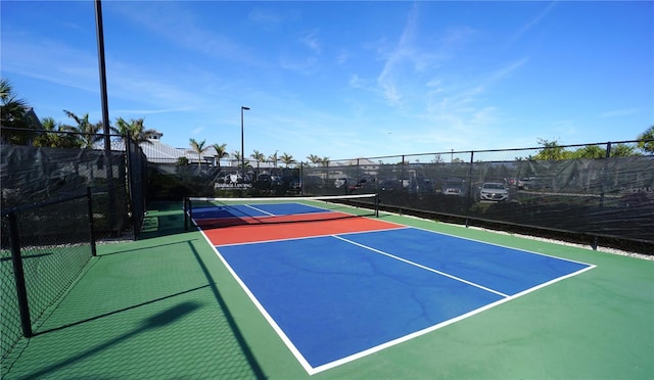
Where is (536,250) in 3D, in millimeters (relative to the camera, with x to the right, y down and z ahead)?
(5606, 1623, 8078)

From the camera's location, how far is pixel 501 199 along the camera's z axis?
9.96 meters

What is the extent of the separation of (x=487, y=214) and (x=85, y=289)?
11003 mm

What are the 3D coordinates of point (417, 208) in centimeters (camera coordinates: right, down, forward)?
(387, 81, 1295)

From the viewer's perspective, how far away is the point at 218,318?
4.12 meters

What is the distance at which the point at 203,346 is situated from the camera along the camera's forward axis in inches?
136

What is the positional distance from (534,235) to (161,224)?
13.1 meters

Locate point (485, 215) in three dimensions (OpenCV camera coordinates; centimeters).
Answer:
(550, 87, 1048)

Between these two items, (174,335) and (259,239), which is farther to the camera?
(259,239)

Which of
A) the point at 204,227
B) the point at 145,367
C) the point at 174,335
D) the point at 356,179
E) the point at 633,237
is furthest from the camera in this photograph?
the point at 356,179

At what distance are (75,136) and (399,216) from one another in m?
25.4

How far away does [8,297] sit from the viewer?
4.57 metres

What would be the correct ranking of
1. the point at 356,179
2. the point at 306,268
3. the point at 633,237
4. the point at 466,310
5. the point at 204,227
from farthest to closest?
the point at 356,179
the point at 204,227
the point at 633,237
the point at 306,268
the point at 466,310

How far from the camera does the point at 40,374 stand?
2990 millimetres

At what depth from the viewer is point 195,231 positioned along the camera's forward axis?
1004 centimetres

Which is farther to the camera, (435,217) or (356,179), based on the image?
(356,179)

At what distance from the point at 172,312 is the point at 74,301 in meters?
1.68

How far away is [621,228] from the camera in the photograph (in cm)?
767

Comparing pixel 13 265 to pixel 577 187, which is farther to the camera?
pixel 577 187

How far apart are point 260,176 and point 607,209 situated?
20.5m

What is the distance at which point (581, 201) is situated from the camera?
8.26m

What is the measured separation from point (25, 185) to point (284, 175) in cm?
1677

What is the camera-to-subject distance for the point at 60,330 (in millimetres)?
3783
